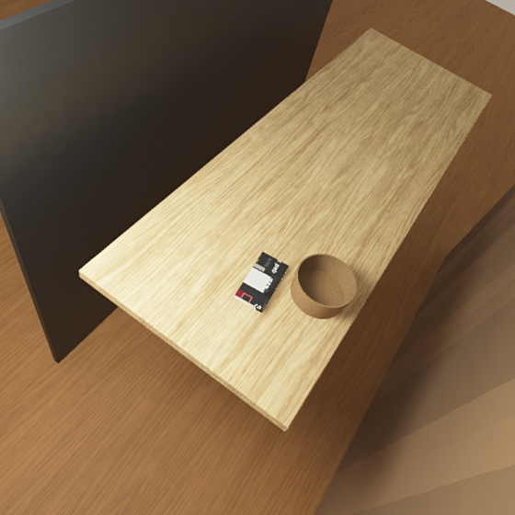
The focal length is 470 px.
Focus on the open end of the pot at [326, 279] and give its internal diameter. 134mm
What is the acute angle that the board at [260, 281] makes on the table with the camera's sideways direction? 63°
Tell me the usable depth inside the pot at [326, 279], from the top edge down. 59mm
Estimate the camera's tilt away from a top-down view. 37°
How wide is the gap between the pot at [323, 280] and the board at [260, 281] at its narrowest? 22mm
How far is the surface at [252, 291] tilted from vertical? 90°
